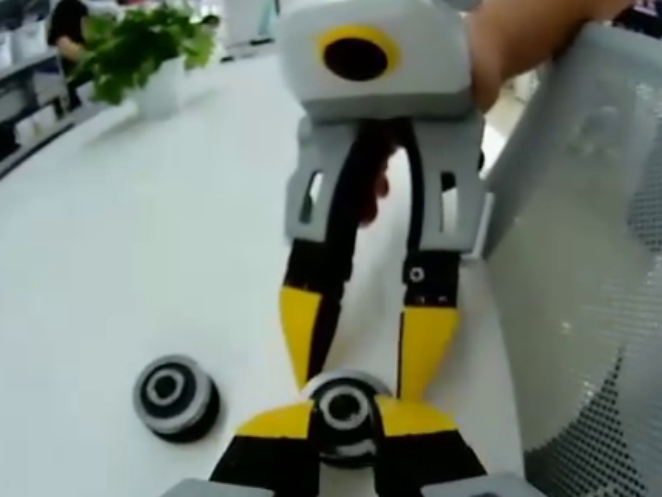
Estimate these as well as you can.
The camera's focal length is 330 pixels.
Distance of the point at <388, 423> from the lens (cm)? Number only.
9.0
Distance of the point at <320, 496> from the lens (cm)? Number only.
10.7
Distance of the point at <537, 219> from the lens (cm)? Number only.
20.9
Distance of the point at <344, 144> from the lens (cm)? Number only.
14.6
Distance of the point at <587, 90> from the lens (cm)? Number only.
15.9
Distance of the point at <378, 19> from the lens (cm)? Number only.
8.4
